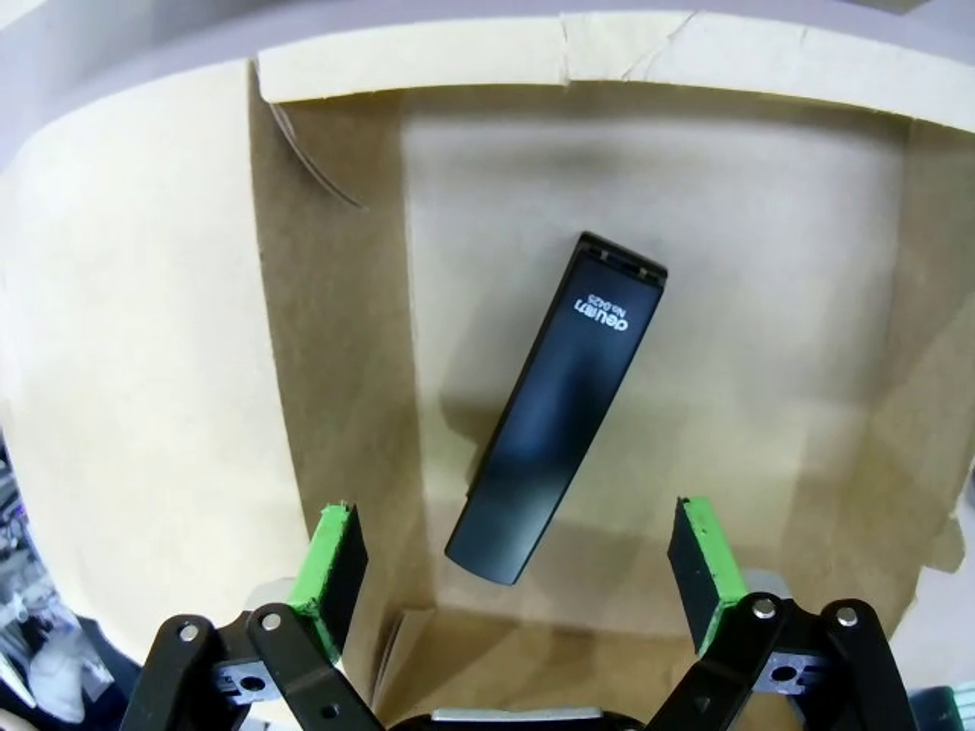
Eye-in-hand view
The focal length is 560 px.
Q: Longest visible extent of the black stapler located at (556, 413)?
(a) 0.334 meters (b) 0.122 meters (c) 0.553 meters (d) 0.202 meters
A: b
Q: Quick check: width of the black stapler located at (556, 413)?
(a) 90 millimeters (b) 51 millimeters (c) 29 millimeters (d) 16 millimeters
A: c
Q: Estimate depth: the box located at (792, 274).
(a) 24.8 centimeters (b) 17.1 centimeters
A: b
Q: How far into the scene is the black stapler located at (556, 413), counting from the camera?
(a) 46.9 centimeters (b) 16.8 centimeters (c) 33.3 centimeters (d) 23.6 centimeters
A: b
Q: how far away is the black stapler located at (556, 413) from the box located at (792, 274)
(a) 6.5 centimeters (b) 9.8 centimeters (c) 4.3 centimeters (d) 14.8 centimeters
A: b
